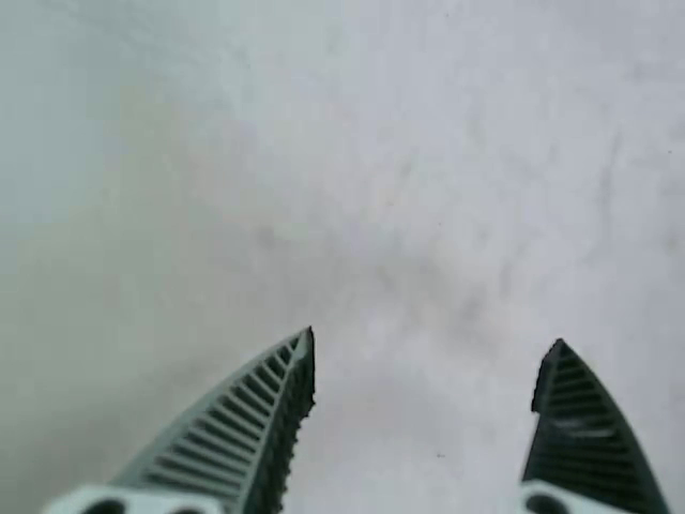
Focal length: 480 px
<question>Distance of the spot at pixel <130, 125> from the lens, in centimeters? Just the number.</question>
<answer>17.5</answer>
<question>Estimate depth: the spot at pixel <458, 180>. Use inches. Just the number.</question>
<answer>6.4</answer>
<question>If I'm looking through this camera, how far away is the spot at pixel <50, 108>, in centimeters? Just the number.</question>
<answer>17.8</answer>
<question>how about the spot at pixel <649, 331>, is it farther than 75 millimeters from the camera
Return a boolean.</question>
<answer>true</answer>
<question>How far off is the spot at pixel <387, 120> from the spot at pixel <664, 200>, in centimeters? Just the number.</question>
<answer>9.3</answer>
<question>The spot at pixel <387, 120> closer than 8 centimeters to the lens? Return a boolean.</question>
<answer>false</answer>
